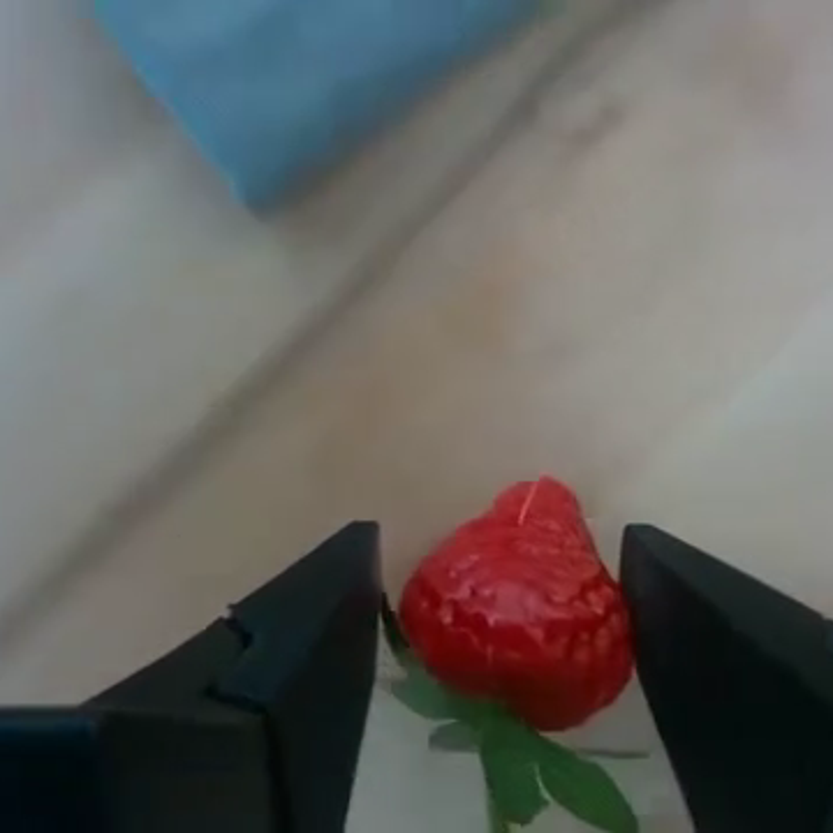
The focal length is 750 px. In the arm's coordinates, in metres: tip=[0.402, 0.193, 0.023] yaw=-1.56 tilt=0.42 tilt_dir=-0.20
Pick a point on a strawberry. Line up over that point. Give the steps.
Strawberry: at (514, 612)
Where the gripper would land: (503, 554)
Gap right in the picture ≈ -0.001 m
Gap up in the picture ≈ -0.005 m
Picture right, in the arm's axes = (cos(yaw), sin(yaw)) = (cos(-1.56), sin(-1.56)) = (0.011, -1.000)
Picture up, in the arm's axes = (-sin(yaw), cos(yaw)) = (1.000, 0.011)
Move = gap right × picture right + gap up × picture up = -0.001 × (0.011, -1.000) + (-0.005) × (1.000, 0.011) = (-0.005, 0.001) m
New position = tip + move = (0.402, 0.193) + (-0.005, 0.001) = (0.397, 0.194) m
Length of the move = √((-0.005)² + 0.001²) = 0.005 m
Lined up to begin with (within 0.02 m)? 0.005 < 0.02, so yes
